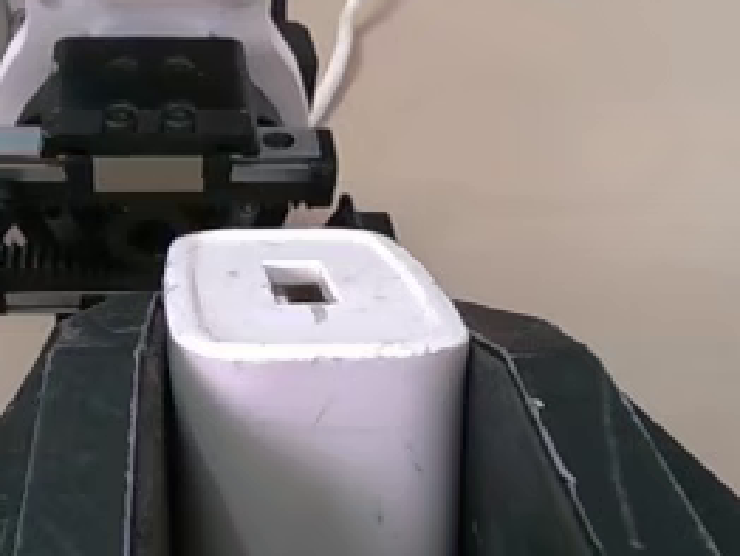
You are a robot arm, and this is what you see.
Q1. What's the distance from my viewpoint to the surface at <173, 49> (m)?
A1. 0.185

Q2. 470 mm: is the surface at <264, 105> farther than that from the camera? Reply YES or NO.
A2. NO

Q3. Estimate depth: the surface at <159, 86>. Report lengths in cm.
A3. 17.7

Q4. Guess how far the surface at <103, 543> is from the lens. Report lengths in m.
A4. 0.059

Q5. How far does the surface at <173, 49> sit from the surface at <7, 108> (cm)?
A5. 3.6

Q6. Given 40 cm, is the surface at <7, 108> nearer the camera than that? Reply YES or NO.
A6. YES

